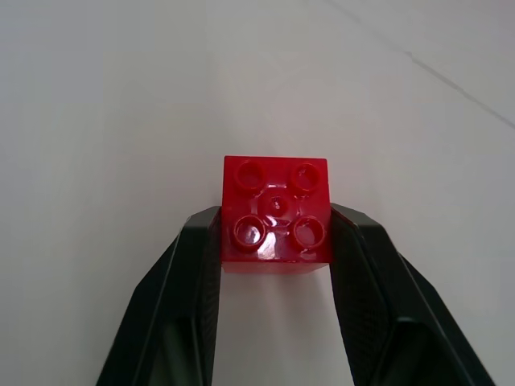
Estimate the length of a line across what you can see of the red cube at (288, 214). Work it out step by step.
Physical span ~ 3.1 cm
Opposite edges: (221, 214), (330, 214)
Span in pixels = 330 - 221 = 109 px
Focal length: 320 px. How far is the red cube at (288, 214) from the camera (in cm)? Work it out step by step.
Depth = focal length * physical span / span in pixels = 320 * 3.1 / 109 = 9.1 cm
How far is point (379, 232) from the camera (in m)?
0.07
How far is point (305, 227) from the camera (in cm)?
8.9
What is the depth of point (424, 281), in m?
0.06
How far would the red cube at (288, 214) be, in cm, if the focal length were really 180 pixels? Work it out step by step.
Depth = focal length * physical span / span in pixels = 180 * 3.1 / 109 = 5.1 cm
